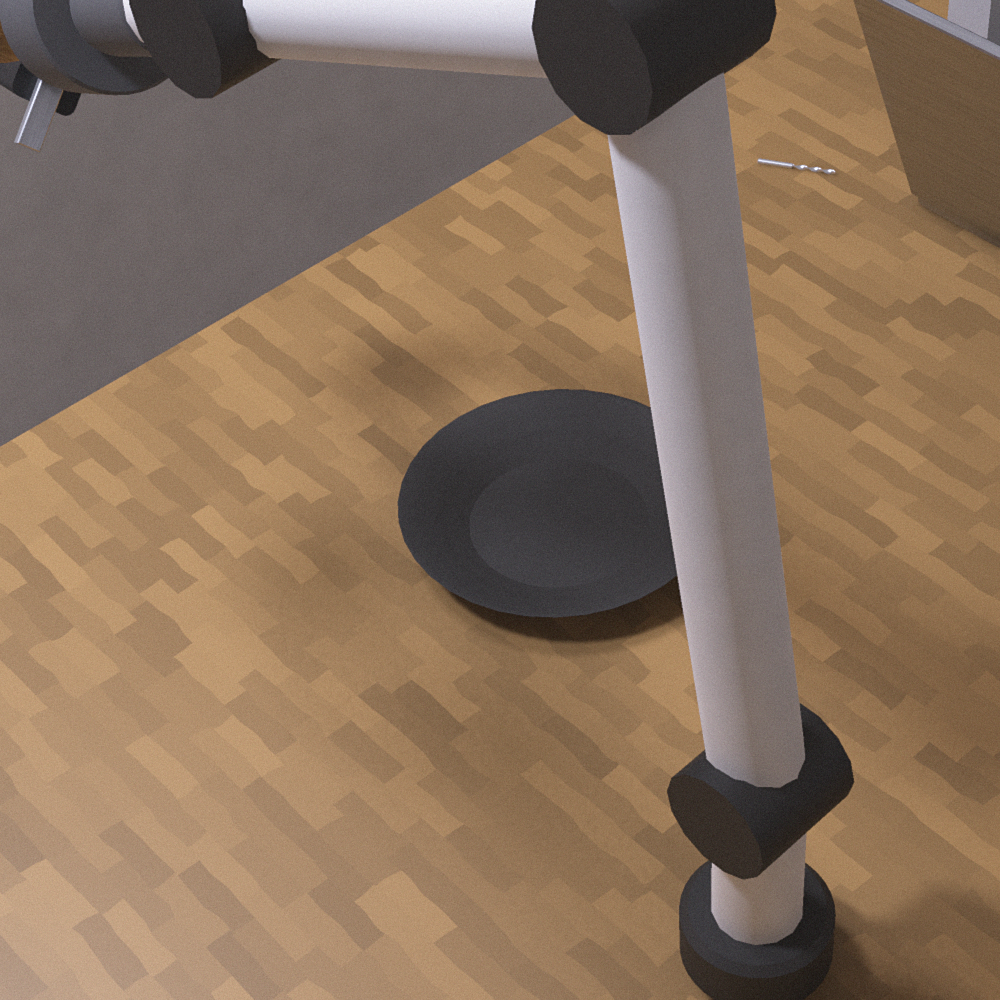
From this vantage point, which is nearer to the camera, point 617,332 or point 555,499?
point 555,499

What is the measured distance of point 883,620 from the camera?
1.158 metres

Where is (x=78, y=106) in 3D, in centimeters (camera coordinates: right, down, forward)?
(-29.7, -27.8, 157.5)

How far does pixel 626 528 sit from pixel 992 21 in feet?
1.402

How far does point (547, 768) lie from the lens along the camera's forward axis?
1105mm

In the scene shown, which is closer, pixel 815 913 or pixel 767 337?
pixel 815 913

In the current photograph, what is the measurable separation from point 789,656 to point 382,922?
275mm

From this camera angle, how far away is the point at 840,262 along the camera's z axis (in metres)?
1.363

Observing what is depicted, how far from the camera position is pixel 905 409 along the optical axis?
4.161ft

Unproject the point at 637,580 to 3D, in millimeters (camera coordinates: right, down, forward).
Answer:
(72, 42, 1170)

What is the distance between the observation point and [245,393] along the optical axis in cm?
131.5

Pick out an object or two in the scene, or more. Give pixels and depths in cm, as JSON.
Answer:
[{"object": "plate", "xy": [542, 504], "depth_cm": 122.8}]

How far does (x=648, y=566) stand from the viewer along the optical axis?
1.180 metres

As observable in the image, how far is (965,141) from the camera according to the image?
1.281 m

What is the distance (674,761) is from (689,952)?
12.8 cm

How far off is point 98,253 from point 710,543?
0.934 meters

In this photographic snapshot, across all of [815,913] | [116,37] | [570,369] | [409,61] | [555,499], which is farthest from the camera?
[570,369]

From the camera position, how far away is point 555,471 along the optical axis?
1246 mm
